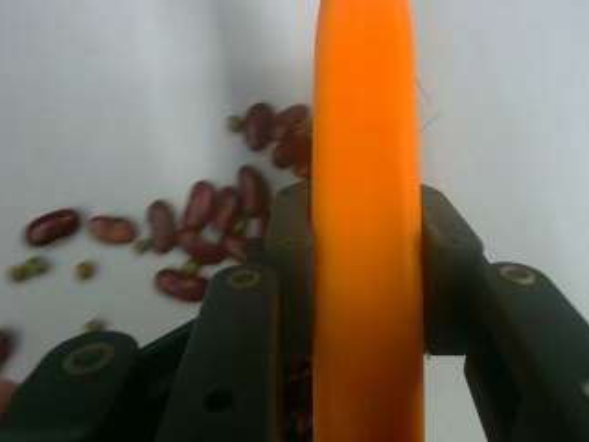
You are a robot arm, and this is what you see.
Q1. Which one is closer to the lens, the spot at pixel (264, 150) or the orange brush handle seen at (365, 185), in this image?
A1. the orange brush handle seen at (365, 185)

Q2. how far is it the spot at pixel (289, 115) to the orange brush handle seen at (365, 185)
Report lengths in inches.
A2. about 3.2 inches

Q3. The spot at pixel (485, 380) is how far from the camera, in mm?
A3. about 61 millimetres

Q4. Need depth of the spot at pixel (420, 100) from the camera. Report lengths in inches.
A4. about 6.0 inches

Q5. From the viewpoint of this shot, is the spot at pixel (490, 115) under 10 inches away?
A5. yes

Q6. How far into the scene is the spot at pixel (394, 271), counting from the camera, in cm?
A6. about 6.4 centimetres

